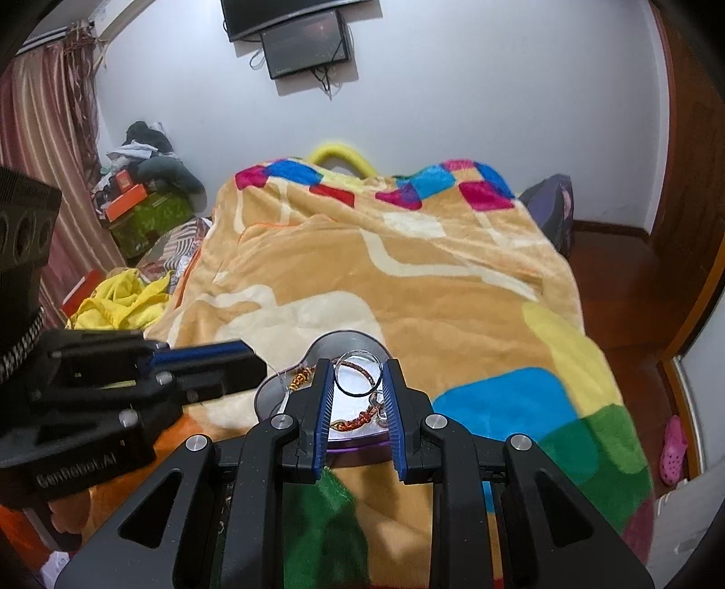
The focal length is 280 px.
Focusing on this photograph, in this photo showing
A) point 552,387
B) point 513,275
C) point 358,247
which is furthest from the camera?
point 513,275

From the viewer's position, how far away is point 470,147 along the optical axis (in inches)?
44.82

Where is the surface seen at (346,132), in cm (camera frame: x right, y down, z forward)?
(-2.7, -82.5, 121.3)

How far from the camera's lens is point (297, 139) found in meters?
1.269

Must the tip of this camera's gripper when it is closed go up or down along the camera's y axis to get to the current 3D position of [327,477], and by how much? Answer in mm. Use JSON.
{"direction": "down", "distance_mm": 69}

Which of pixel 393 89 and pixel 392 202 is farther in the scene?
pixel 393 89

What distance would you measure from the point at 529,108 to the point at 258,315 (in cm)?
147.5

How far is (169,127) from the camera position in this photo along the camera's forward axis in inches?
48.53

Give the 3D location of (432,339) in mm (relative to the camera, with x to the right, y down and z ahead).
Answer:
(65, 32, 220)

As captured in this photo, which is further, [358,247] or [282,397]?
[358,247]

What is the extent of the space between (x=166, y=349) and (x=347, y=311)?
0.175m

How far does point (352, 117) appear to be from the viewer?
3.775 ft

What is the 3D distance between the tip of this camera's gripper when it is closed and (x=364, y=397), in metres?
0.056

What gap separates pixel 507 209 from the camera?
0.506 metres

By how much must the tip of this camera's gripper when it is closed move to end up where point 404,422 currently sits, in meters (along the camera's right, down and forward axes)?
(0.015, 0.001, -0.050)

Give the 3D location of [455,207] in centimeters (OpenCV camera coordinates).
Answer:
(22.6, -20.3, 56.4)

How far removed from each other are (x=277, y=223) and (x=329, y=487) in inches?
19.69

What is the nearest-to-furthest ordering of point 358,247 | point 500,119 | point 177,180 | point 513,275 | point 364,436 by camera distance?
point 364,436, point 358,247, point 513,275, point 500,119, point 177,180

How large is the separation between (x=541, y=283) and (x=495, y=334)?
235 millimetres

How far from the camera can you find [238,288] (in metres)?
0.322

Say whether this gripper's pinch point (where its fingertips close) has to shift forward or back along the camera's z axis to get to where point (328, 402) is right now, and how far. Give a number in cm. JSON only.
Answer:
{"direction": "back", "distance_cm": 3.5}

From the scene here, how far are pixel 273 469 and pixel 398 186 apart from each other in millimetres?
733

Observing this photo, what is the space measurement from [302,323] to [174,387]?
18.3cm

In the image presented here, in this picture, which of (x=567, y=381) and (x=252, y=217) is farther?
(x=252, y=217)

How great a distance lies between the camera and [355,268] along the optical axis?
11.69 inches

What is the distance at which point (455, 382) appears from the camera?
187mm

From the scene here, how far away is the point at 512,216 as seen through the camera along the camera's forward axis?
492 mm
